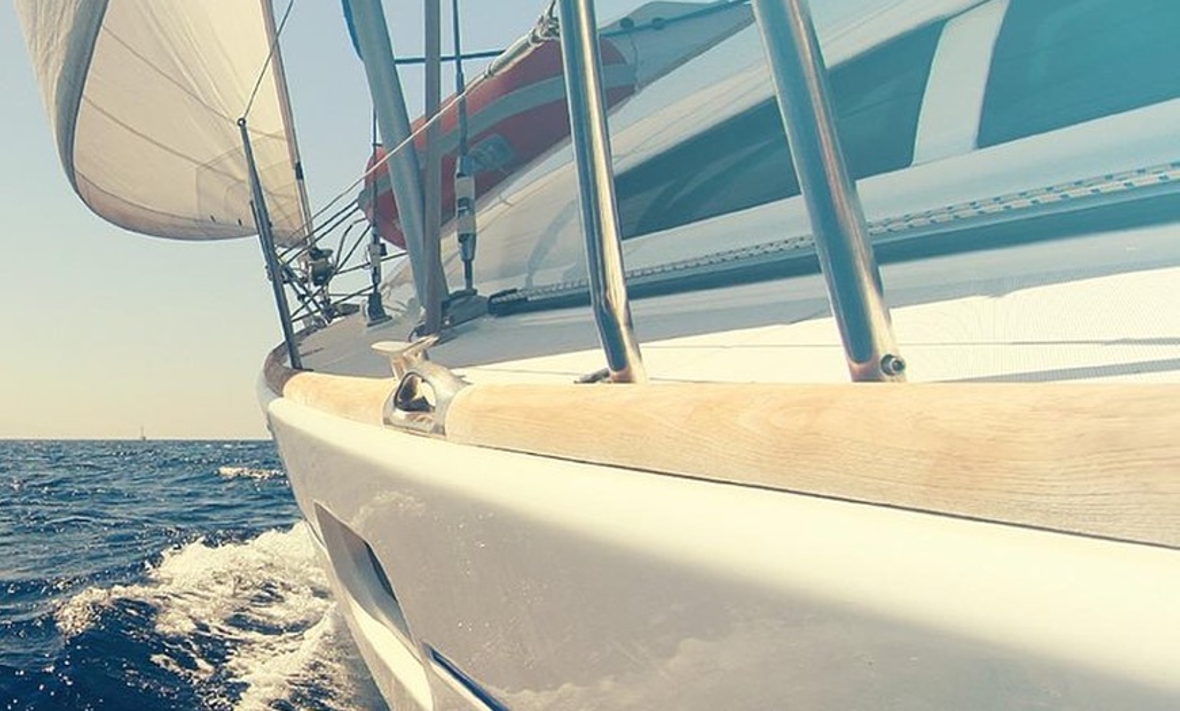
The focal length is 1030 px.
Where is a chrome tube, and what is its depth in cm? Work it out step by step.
Position in the image: (270, 248)
Endpoints: (240, 118), (297, 368)
Size in pixels = √((297 - 240)² + (368 - 118)²) = 256 px
Actual size ≈ 60.0 cm
Distance from the camera = focal length · actual size / size in pixels = 1030 · 60.0 / 256 = 241.4 cm
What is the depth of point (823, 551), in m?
1.569
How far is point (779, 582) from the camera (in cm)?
157.7
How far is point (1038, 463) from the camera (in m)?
1.544
